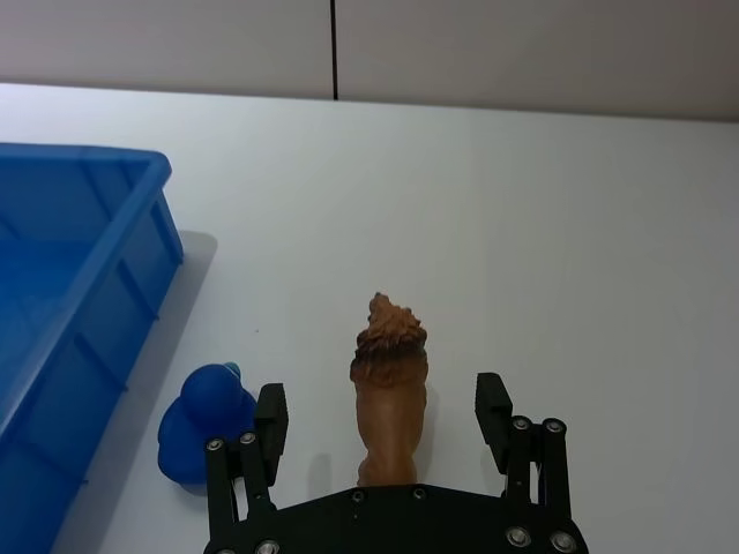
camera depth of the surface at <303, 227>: 13.1 in.
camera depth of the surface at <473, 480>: 8.5 in.
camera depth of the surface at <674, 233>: 13.3 in.
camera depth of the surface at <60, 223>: 11.7 in.
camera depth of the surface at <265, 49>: 17.2 in.
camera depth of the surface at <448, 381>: 9.9 in.
